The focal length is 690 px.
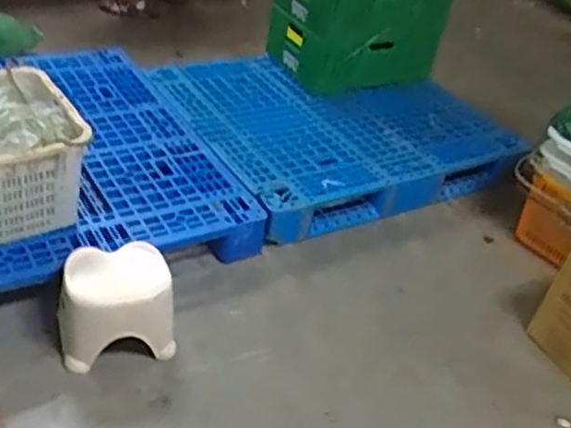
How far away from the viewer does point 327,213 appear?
2339 millimetres

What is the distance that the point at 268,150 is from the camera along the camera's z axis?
96.85 inches

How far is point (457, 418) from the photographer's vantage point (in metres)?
1.760

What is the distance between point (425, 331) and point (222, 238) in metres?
0.651

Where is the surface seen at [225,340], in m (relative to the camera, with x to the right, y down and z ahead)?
(-0.164, 0.346, 1.884)

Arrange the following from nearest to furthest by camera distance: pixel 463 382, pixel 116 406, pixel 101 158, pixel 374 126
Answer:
pixel 116 406, pixel 463 382, pixel 101 158, pixel 374 126

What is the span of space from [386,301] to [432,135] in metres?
0.744

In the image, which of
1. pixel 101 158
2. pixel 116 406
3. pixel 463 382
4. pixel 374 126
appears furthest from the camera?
pixel 374 126

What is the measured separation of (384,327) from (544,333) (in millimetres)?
431

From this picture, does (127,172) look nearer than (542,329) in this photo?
No

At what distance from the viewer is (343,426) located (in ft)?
5.584

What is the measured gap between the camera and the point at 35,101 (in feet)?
6.212

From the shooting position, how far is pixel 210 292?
2019 millimetres

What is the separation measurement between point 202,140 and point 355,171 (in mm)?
550

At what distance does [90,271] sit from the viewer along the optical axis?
1713 millimetres

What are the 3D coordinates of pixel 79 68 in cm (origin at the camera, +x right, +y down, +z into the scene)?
(-82.2, -58.1, 273.5)

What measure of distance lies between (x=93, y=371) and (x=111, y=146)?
2.869 feet

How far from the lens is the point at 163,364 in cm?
176.3

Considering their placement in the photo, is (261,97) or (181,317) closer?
(181,317)

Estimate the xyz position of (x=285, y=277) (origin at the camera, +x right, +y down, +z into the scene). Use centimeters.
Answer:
(0.0, 19.6, 215.6)

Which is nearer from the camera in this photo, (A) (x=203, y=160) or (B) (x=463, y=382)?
(B) (x=463, y=382)

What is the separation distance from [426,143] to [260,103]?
0.686 m

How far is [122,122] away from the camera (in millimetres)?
2457
